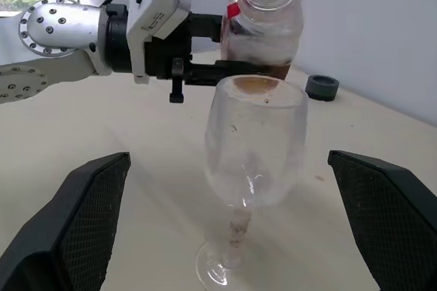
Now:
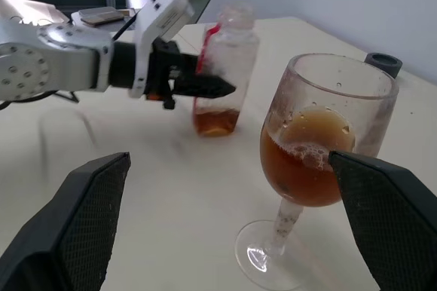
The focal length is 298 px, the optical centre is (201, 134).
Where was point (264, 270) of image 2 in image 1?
[224, 283]
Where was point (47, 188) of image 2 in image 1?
[2, 227]
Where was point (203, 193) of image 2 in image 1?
[162, 216]
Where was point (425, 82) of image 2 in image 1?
[361, 98]
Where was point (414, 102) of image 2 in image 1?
[352, 116]
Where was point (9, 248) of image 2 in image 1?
on the gripper
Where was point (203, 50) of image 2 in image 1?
moved
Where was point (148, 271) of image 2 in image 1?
out of view
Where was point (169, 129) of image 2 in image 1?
hidden
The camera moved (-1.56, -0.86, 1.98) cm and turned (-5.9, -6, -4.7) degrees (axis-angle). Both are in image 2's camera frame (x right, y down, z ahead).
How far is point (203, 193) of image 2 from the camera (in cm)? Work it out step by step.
Same point in image 1: (162, 216)
Lens distortion: small
With the camera's turn undone = (162, 216) rotated by (5.9, 6, 4.7) degrees = (189, 181)
Shift in x = 189 - 203 = -14 px
Pixels from centre = 189 - 201 = -12 px
Depth = (focal length * move right - pixels from centre * move ahead) / shift = (298 * (-1.56) - (-12) * 1.98) / (-14) = (-464.88 - (-23.76)) / (-14) = -441.12 / (-14) = 31.5 cm
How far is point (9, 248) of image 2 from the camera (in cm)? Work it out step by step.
Same point in image 1: it moves with the camera, so can't triangulate
Depth by eye ≈ 5.6 cm
